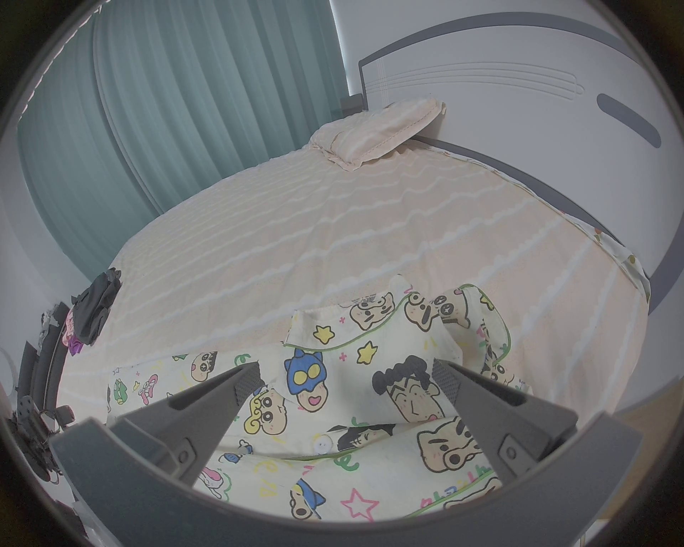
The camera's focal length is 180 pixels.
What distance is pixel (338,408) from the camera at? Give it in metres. 0.124
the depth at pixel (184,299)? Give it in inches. 11.0
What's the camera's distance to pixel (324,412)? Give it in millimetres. 124
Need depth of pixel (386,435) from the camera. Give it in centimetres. 10.3
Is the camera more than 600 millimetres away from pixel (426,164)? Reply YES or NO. NO
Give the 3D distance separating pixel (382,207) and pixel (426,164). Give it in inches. 10.4
